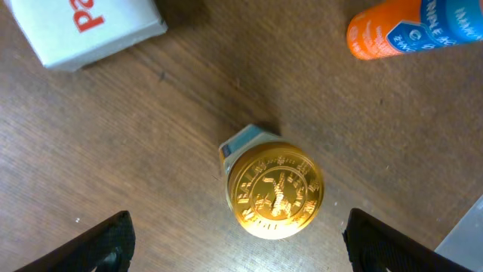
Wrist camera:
(1) Q: fingertip offset to the small orange bottle in gripper frame? (in mm)
Solution: right: 70 millimetres; up: 69 millimetres; forward: 43 millimetres
(2) The gold-lidded jar: offset from the fingertips, in the hand frame? (in mm)
Solution: right: 14 millimetres; up: 15 millimetres; forward: 7 millimetres
